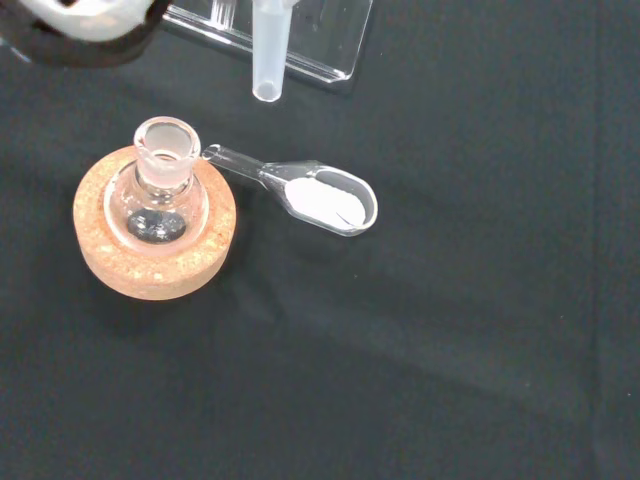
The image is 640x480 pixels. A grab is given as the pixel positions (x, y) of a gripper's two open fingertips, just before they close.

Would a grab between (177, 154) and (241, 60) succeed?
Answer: No

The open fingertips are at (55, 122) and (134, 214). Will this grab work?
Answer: No

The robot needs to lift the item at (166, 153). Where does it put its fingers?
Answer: [[60, 143], [257, 199]]

